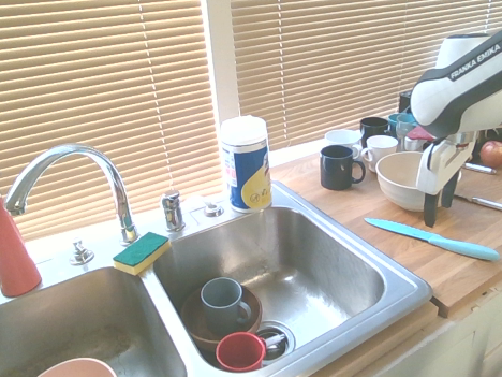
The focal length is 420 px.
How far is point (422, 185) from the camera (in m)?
0.724
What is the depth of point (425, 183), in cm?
71.9
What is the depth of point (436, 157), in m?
0.701
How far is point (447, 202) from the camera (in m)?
0.859
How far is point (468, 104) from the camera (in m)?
0.552
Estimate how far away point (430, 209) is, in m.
0.783
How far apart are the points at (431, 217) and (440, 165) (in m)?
0.135
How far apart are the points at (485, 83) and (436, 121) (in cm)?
9.8
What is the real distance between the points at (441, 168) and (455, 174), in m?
0.142
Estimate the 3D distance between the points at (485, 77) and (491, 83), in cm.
1.1
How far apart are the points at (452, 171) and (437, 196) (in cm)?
5.3
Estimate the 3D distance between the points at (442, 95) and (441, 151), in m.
0.157
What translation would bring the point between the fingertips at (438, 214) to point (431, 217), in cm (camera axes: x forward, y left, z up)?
-4.6, 3.1, 0.1
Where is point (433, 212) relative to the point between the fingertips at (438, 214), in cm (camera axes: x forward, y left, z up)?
-5.6, 3.1, 1.3
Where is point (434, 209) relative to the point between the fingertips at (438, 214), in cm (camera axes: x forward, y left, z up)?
-6.1, 3.0, 1.7
